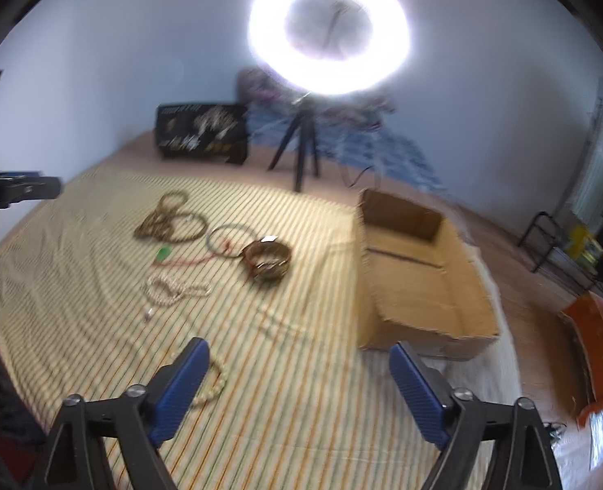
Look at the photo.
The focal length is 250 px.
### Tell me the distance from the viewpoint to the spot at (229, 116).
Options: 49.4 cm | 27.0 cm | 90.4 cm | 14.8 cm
49.4 cm

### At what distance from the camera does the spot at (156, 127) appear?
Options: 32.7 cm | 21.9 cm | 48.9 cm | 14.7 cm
48.9 cm

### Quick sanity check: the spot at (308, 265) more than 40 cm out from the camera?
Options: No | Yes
No

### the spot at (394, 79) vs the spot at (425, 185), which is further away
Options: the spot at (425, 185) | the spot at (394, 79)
the spot at (394, 79)

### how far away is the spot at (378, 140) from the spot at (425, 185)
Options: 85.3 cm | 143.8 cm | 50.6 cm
50.6 cm

